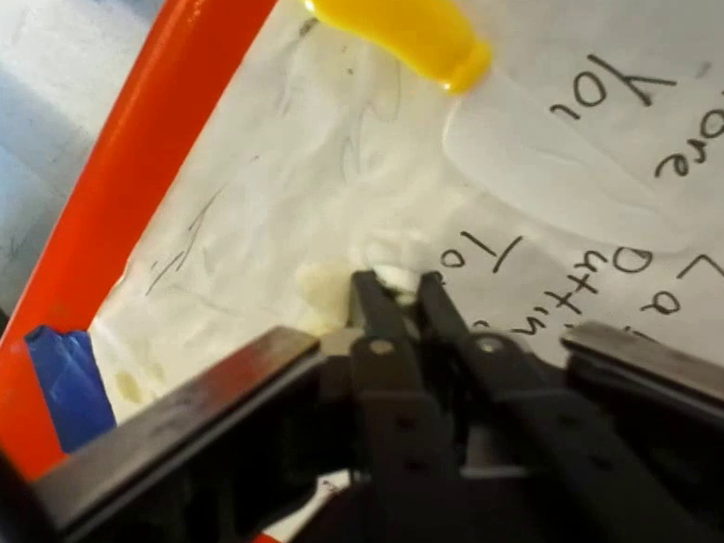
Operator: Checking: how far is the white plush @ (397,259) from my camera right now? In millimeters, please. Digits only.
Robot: 193
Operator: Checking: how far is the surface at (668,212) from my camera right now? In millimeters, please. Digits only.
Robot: 175
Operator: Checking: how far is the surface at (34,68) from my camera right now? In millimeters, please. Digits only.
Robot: 1214
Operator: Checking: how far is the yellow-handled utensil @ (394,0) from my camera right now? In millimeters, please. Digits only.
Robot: 162
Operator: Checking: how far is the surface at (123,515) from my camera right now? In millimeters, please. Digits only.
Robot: 85
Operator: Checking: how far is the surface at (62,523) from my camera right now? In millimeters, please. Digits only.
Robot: 82
